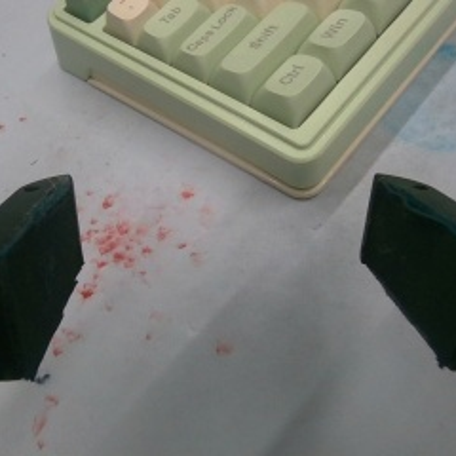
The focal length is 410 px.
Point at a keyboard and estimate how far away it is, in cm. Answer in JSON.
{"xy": [272, 76], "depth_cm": 13.1}
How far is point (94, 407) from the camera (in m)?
0.125
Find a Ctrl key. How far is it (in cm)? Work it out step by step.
Location: (301, 82)
Edges: (270, 117), (319, 61)
Size in pixels = sqrt((319 - 270)**2 + (117 - 61)**2) = 74 px
Actual size ~ 2.2 cm
Depth = focal length * actual size / size in pixels = 410 * 2.2 / 74 = 12.2 cm
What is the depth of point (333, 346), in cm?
11.6
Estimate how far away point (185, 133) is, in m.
0.163
